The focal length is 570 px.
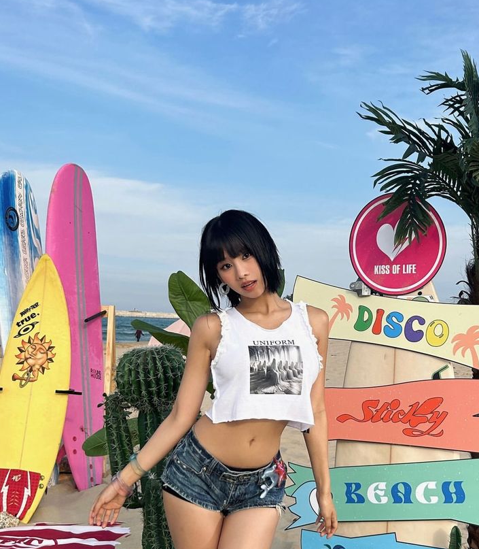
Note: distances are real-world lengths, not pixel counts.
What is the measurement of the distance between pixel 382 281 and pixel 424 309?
302 millimetres

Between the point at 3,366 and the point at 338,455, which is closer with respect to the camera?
the point at 338,455

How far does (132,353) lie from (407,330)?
164cm

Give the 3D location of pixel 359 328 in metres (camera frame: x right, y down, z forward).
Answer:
(0.74, 0.33, 3.49)

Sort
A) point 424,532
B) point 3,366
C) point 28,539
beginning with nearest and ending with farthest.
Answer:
point 424,532
point 28,539
point 3,366

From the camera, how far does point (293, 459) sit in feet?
20.5

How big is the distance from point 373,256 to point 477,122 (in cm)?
97

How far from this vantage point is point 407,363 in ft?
11.2

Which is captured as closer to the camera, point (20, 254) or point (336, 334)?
point (336, 334)

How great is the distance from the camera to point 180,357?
2.95 metres

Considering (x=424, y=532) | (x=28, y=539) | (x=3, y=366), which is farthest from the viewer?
(x=3, y=366)

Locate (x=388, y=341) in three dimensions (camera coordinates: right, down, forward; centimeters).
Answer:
(91, 41, 345)

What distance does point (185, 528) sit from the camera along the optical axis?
1790 mm

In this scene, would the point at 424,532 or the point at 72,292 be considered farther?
the point at 72,292

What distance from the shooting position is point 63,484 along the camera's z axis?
6.08 m

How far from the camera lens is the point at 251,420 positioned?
181cm

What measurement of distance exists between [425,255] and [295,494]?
5.47 feet

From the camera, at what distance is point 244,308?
193 centimetres

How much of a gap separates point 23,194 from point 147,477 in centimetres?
501

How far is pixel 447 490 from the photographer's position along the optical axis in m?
3.21

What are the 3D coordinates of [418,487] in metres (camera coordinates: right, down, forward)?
(1.03, 1.22, 3.26)

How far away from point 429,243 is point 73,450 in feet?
14.2

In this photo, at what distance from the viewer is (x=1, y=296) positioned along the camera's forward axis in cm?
613
